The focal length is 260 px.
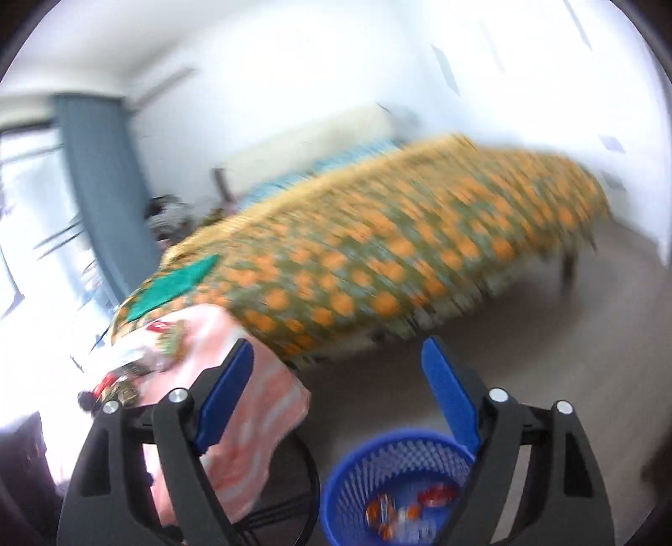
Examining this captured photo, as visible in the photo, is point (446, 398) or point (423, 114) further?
point (423, 114)

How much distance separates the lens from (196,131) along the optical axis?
206.1cm

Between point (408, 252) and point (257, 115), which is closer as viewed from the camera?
point (408, 252)

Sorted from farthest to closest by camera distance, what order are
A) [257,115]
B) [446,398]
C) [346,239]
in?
[257,115]
[346,239]
[446,398]

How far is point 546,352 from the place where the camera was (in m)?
0.58

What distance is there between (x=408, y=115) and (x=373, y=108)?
40.2 centimetres

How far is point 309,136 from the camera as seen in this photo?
82.11 inches

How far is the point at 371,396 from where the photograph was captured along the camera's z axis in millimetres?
735

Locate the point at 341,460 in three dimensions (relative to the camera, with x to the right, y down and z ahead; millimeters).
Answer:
(15, 496, 576)

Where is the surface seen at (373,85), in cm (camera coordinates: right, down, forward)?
(37.1, -188.7, 200.0)

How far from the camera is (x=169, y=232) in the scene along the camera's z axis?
6.832ft

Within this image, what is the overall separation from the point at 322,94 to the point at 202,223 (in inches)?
70.54

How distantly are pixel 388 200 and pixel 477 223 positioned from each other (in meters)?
0.29

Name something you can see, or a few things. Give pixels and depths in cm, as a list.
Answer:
- pink striped cloth (251, 419): 32.9 cm
- basket (348, 474): 35.4 cm

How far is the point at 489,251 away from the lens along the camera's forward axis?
49.8 centimetres

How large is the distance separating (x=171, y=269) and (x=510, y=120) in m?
2.31

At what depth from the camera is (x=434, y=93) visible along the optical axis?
6.665 ft

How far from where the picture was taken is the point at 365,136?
82.83 inches
